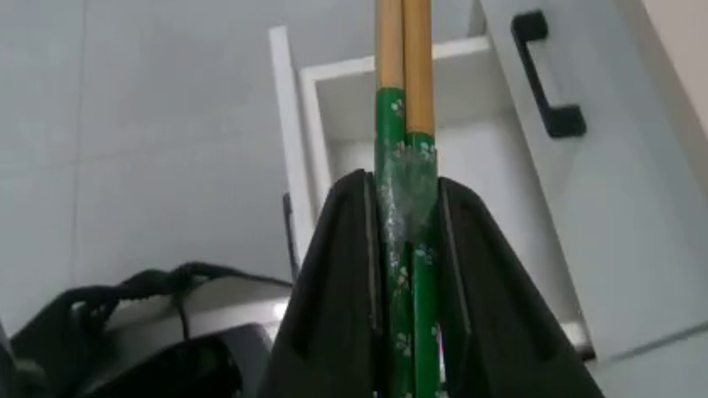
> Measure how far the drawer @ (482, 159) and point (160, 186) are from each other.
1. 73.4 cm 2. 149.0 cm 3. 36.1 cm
1.
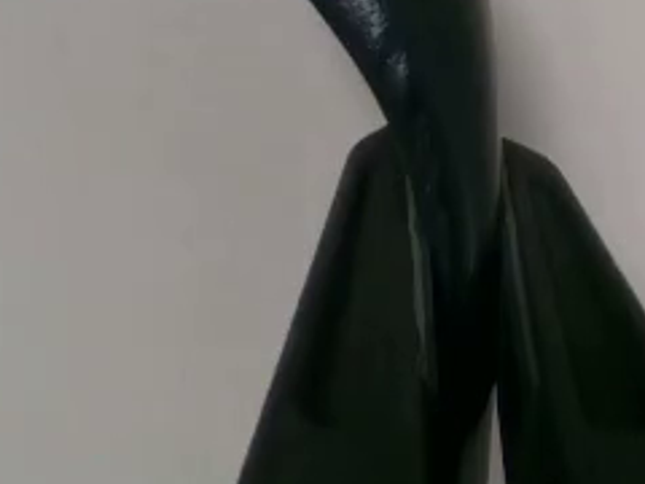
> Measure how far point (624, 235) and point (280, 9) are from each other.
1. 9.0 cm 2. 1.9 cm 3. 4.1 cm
1.
